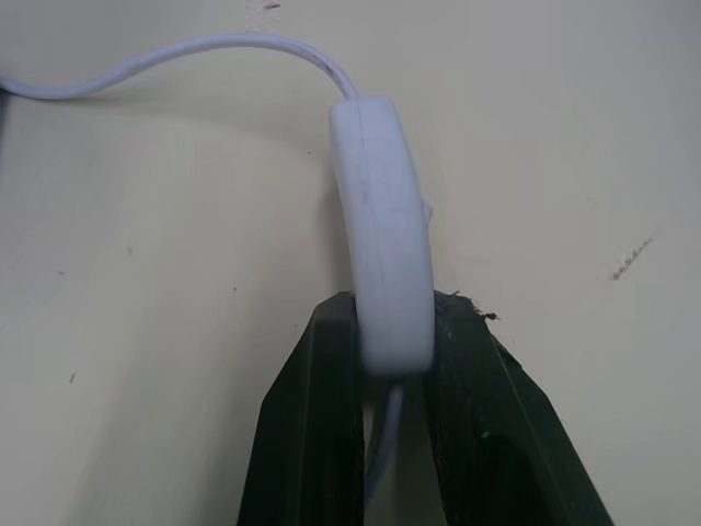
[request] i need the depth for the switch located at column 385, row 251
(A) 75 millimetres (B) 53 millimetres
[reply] (A) 75 millimetres
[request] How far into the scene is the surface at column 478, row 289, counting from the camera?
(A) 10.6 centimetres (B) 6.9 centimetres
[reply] (A) 10.6 centimetres
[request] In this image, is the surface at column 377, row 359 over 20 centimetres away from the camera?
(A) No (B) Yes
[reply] (A) No
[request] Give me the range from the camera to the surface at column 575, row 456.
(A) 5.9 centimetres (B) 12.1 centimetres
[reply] (A) 5.9 centimetres
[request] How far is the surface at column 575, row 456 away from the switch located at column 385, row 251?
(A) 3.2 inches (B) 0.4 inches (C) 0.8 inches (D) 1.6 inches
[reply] (D) 1.6 inches
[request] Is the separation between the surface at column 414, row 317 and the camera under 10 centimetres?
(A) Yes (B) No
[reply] (A) Yes
